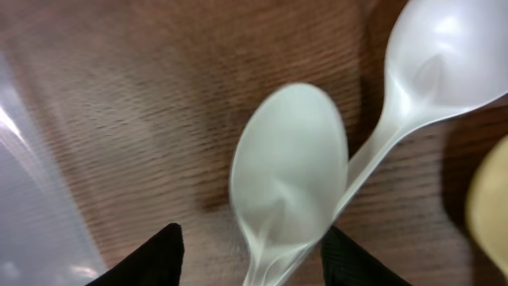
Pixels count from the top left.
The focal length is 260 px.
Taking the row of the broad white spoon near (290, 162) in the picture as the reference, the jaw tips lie below it.
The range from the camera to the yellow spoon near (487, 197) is 0.074 m.
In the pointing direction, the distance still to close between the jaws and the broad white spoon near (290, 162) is 0.007 m.
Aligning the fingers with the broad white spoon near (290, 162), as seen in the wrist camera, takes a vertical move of 0.027 m up.
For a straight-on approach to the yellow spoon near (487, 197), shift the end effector 0.069 m right and 0.026 m up.
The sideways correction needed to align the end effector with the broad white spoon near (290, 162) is 0.014 m right.
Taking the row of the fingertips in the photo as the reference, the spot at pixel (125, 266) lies below it.
